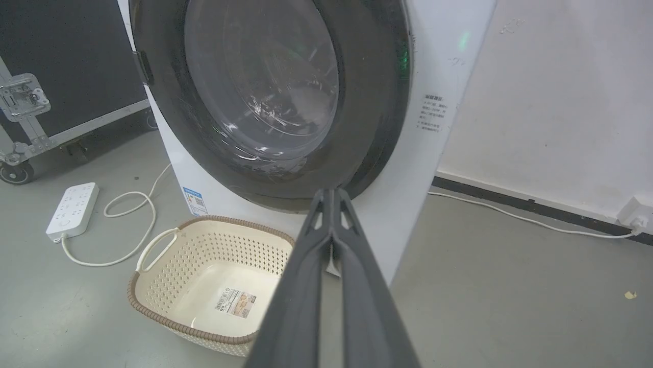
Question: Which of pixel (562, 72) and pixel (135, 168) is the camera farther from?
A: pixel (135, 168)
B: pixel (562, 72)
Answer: A: pixel (135, 168)

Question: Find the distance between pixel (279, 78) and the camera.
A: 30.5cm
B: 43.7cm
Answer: B: 43.7cm

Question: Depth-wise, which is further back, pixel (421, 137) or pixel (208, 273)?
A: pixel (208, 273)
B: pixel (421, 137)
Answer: A: pixel (208, 273)

